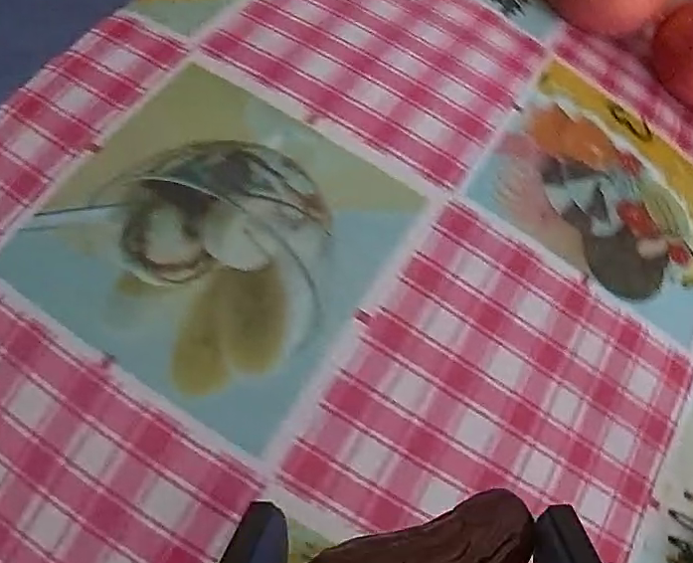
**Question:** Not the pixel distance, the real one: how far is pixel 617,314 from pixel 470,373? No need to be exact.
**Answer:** 7cm

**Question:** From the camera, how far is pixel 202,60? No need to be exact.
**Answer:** 24cm

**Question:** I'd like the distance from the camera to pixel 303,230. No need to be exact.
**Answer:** 21cm

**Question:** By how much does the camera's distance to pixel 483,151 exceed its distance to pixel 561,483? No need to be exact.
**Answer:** 5cm

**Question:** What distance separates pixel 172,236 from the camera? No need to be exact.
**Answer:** 20cm

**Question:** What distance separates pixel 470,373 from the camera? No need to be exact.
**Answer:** 20cm

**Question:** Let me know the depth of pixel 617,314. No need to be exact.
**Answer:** 22cm

